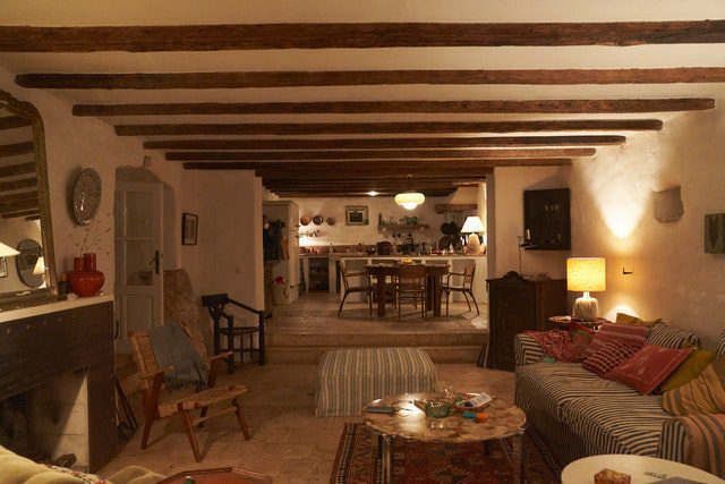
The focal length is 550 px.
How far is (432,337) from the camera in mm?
7363

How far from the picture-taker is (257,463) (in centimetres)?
391

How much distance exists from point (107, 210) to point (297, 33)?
3.11 meters

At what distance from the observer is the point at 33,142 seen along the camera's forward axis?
11.9 ft

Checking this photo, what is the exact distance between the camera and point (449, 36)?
286 cm

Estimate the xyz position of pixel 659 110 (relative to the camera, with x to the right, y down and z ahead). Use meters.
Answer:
(2.36, -1.04, 4.34)

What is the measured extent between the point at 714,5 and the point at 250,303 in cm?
619

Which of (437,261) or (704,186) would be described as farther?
(437,261)

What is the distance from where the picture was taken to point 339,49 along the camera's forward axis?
3.23 m

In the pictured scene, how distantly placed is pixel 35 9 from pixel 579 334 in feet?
15.2

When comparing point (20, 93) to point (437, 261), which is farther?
point (437, 261)

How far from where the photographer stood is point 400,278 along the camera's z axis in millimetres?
8453

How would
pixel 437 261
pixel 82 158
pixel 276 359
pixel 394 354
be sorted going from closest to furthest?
pixel 82 158, pixel 394 354, pixel 276 359, pixel 437 261

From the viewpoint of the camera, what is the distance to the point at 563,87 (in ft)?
13.8

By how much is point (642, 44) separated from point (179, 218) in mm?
5497

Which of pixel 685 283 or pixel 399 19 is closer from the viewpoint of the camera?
pixel 399 19

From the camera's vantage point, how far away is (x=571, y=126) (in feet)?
16.9

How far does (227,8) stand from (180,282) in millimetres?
4513

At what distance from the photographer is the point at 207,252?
7.61 meters

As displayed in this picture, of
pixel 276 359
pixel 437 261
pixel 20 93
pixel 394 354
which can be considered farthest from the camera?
pixel 437 261

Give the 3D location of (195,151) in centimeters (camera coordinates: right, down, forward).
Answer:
(-195, -106, 640)

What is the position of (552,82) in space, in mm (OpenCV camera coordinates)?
(1275, -1073, 3678)

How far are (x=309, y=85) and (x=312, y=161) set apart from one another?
11.2 ft
